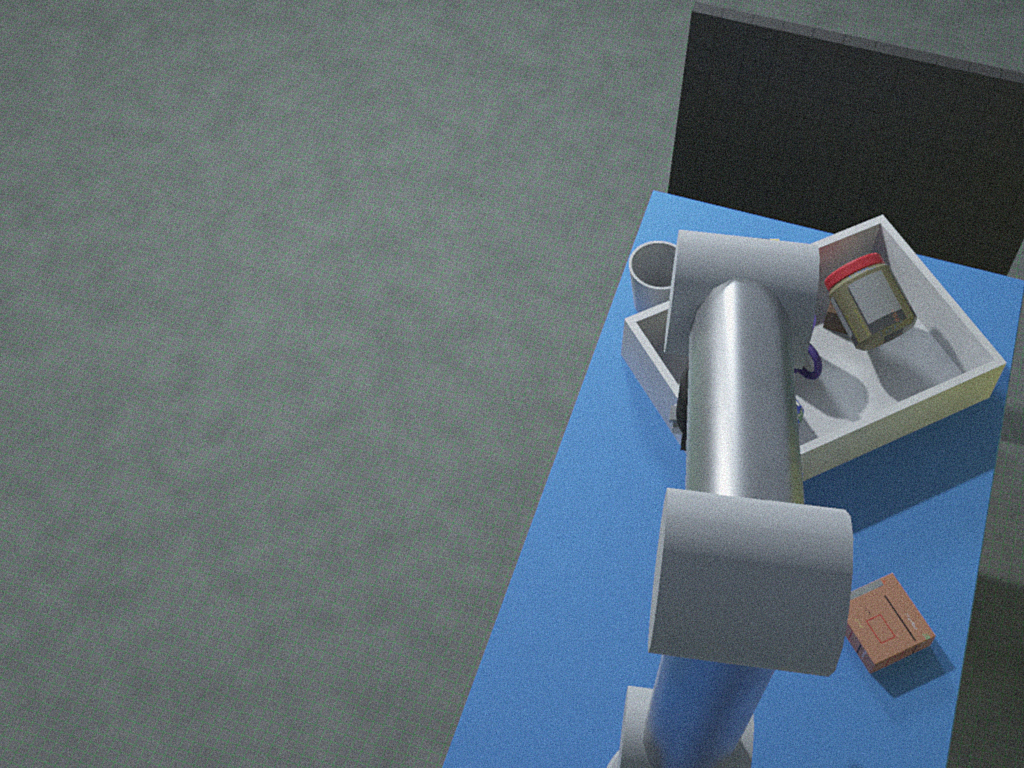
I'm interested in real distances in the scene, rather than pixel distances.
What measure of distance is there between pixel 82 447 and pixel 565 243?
962mm

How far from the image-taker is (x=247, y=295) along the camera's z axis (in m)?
2.65

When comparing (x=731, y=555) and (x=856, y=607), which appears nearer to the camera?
(x=731, y=555)

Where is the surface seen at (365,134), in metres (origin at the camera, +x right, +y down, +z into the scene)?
(-0.297, -0.506, 2.881)

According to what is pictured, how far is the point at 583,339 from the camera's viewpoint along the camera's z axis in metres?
2.59

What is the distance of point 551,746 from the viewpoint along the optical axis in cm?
151.8

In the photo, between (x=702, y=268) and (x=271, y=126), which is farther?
(x=271, y=126)

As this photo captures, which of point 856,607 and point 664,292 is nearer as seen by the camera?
point 856,607

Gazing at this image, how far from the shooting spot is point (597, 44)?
3028 millimetres

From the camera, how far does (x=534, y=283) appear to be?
2.67m

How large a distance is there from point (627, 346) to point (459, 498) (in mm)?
717

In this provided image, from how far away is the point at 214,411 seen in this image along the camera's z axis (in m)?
2.50

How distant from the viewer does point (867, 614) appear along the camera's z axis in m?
1.57

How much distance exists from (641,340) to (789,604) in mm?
869

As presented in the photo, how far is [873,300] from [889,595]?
1.180 feet

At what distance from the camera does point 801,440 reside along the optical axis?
1730 mm

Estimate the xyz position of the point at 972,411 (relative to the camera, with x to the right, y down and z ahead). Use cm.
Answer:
(56.9, 3.4, 175.7)
